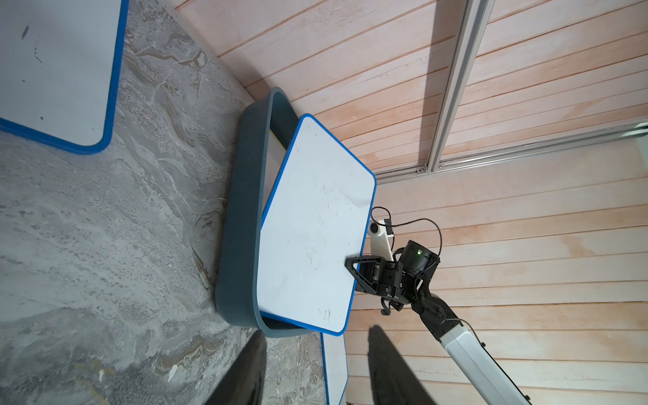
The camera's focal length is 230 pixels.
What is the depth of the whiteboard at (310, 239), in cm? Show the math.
True size ≈ 28.7 cm
Endpoints: (293, 324), (332, 136)
Apparent size = √((332 − 293)² + (324 − 136)²) = 192 px
Depth = focal length × true size / apparent size = 230 × 28.7 / 192 = 34.4 cm
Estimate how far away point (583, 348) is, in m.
0.60
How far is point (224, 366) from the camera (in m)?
0.28
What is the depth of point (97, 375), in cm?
16.5
